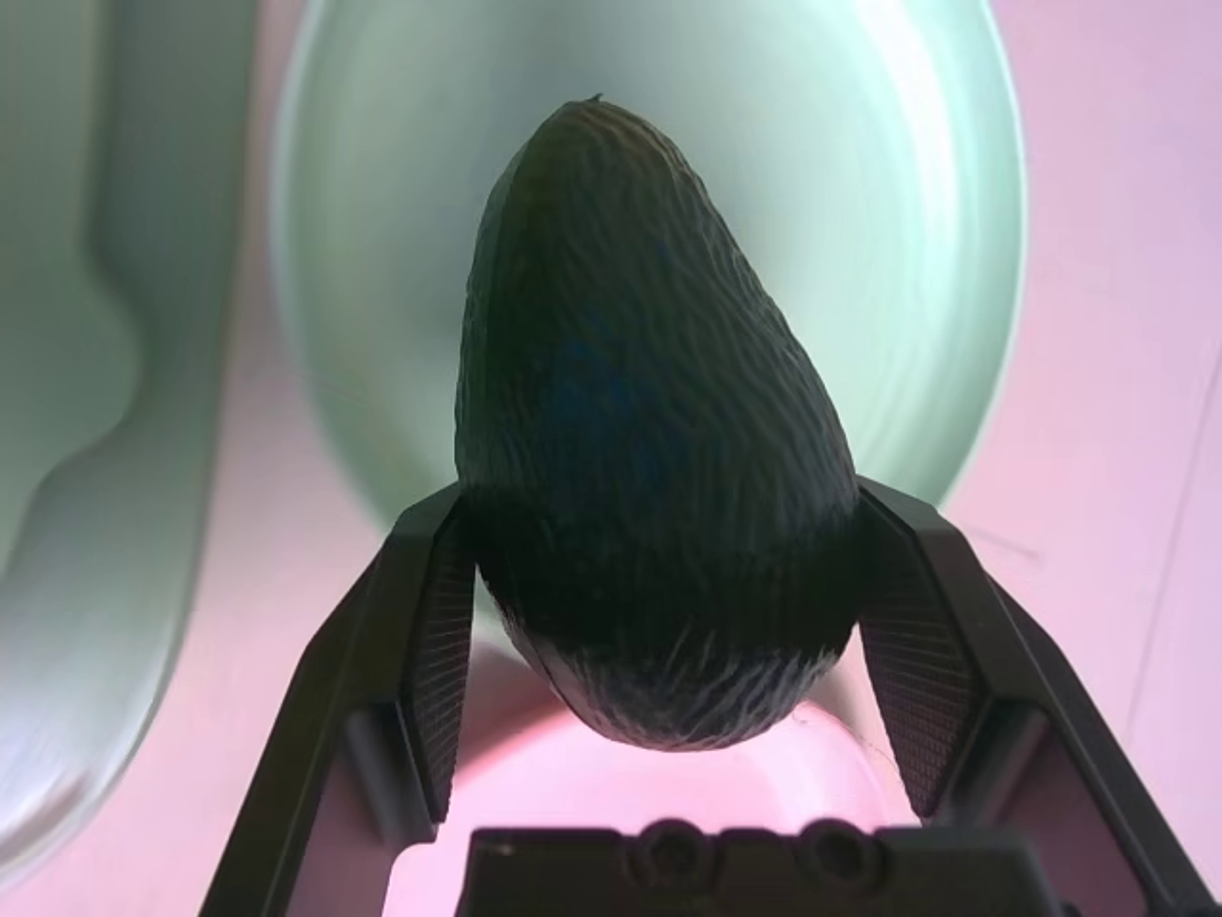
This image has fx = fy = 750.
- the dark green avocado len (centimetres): 7.7
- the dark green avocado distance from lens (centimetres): 8.5
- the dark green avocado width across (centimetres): 5.0
